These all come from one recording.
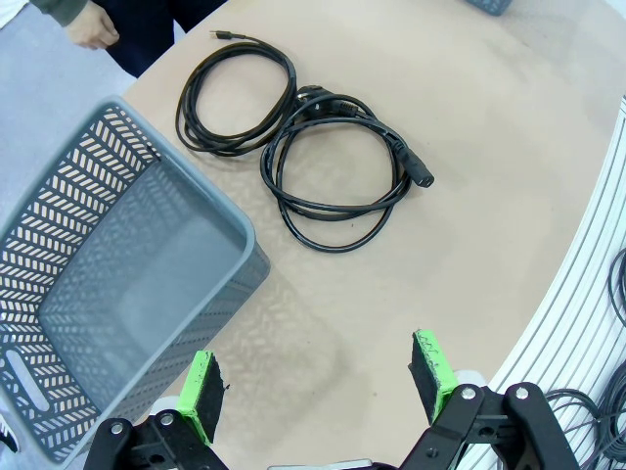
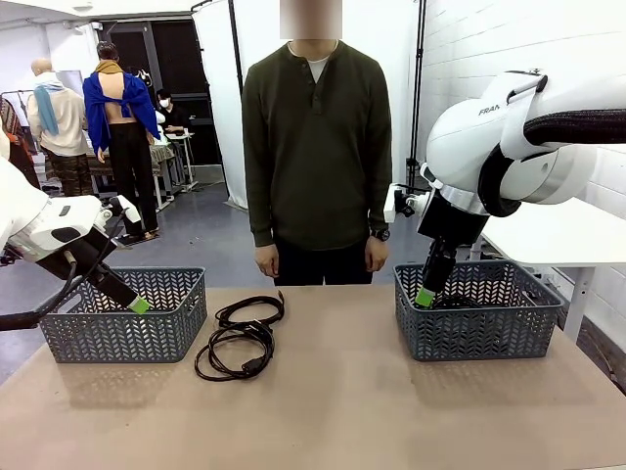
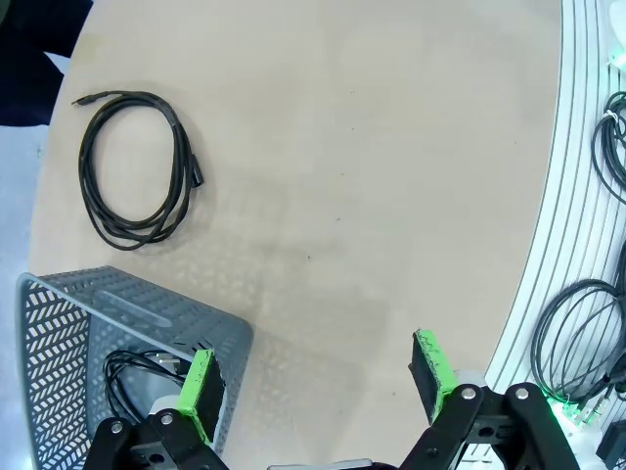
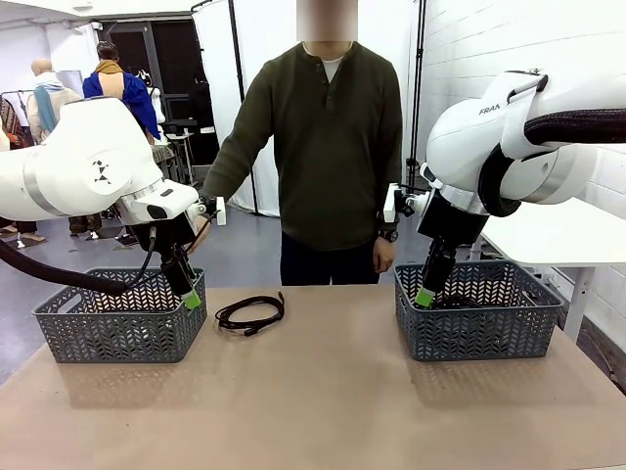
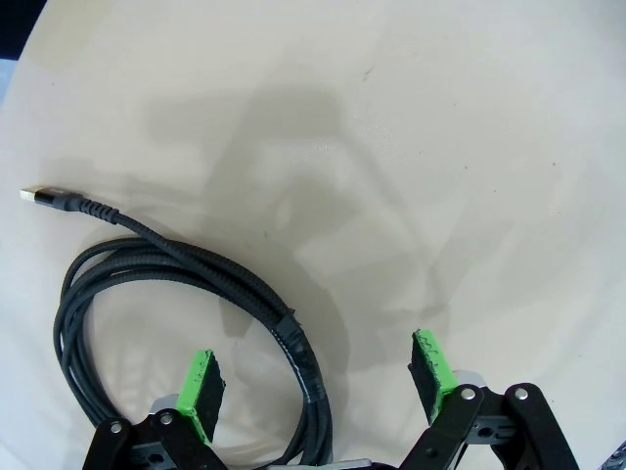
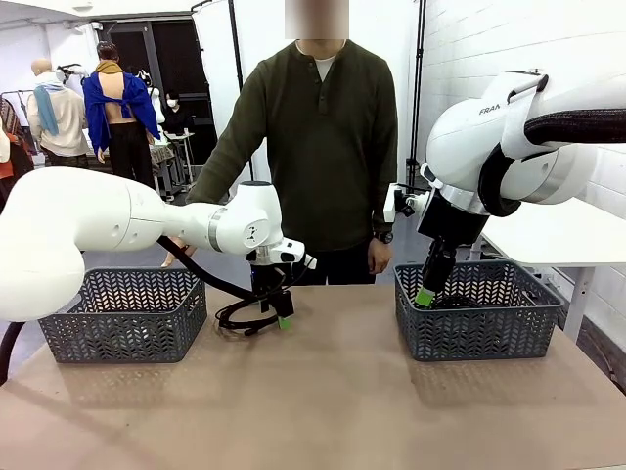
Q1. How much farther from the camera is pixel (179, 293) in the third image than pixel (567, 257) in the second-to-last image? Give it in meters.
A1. 0.210m

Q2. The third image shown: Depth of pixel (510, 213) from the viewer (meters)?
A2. 0.327m

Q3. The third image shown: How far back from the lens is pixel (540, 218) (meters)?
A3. 0.457m

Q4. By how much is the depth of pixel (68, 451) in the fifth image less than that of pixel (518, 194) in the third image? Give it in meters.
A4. 0.133m

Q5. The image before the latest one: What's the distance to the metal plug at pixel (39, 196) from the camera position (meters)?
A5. 0.125m

